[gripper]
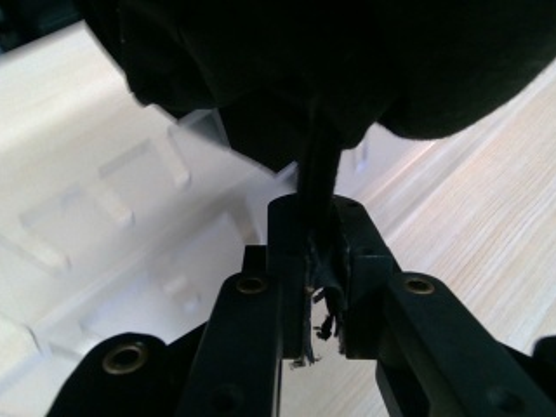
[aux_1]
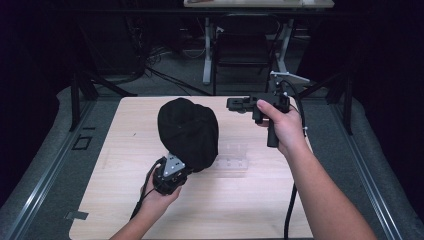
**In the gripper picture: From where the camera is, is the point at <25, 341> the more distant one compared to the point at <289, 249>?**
Yes.

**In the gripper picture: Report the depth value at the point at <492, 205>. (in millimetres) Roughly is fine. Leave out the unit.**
233

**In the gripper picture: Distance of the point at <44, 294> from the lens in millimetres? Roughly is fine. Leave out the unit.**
225

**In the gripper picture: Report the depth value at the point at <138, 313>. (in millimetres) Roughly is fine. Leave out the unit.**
212

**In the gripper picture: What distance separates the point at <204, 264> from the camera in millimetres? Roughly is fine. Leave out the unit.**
227

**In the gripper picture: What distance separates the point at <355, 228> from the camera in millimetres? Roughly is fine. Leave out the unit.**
90

